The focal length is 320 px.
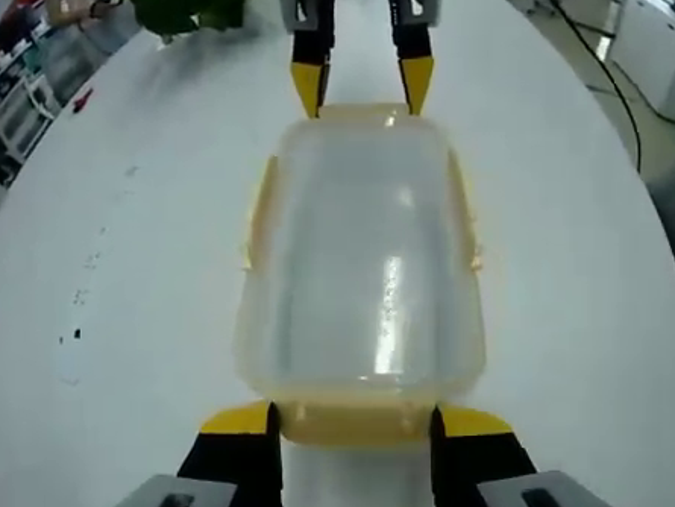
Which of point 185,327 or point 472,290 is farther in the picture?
point 185,327

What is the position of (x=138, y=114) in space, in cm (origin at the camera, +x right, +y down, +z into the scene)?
(-32.6, -22.3, 41.5)

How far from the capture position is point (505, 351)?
0.184 metres

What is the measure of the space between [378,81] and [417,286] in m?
0.264

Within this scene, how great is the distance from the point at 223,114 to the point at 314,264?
0.255 metres

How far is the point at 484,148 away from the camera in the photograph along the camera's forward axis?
0.269m

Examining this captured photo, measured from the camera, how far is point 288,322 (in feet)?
0.664

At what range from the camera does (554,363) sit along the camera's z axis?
0.173 metres

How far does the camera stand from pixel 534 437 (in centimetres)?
15.2

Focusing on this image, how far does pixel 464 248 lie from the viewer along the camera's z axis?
0.213 metres

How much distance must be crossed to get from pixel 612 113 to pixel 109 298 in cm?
247.0

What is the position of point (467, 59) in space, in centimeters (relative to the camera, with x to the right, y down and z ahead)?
(17.1, -26.0, 34.9)

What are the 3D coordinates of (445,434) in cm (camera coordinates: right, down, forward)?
(3.1, 5.4, 8.1)

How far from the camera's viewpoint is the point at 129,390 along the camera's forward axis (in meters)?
0.207

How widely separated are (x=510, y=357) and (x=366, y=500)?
0.427 feet

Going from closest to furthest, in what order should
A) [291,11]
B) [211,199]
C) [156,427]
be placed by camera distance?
[291,11]
[156,427]
[211,199]

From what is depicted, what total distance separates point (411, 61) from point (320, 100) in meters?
0.067

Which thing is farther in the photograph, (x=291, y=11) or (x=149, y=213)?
(x=149, y=213)

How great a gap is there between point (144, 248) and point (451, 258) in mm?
272

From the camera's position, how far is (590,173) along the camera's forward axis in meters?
0.238

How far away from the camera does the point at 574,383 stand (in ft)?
0.533

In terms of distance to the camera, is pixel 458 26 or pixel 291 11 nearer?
pixel 291 11

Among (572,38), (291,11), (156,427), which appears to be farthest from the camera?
(572,38)
